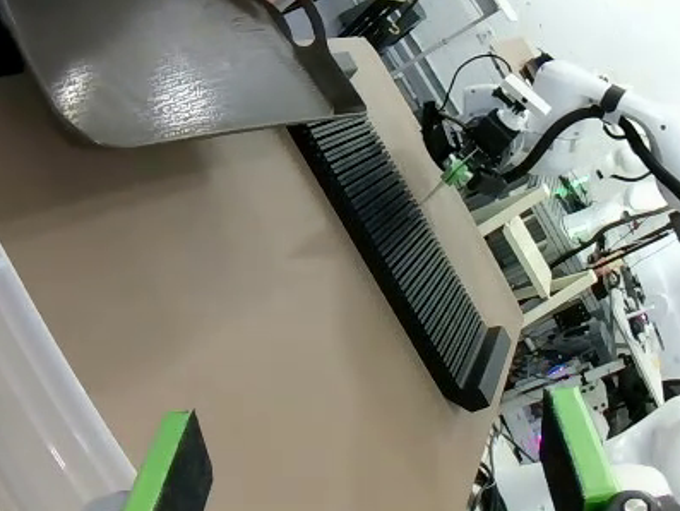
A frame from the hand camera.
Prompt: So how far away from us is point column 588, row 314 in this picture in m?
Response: 3.00 m or so.

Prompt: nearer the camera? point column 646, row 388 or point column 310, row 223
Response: Point column 310, row 223 is nearer.

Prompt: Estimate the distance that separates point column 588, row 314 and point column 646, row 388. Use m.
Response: It comes to 0.50 m.

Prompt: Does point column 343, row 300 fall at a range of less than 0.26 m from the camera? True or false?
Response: False

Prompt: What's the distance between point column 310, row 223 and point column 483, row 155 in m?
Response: I'd say 0.32 m.

